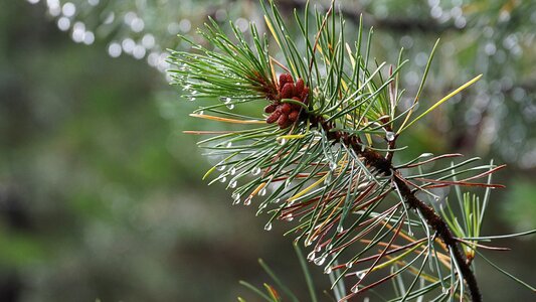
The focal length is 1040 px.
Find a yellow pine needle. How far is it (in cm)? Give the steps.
Location: (441, 102)
Opposite edges: (397, 132), (481, 74)
Size in pixels = sqrt((481 - 397)^2 + (132 - 74)^2) = 102 px
True size ≈ 5.0 cm
Depth = focal length * true size / size in pixels = 1040 * 5.0 / 102 = 51.0 cm
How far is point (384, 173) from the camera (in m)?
0.533
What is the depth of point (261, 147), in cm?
53.6
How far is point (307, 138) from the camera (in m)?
0.528
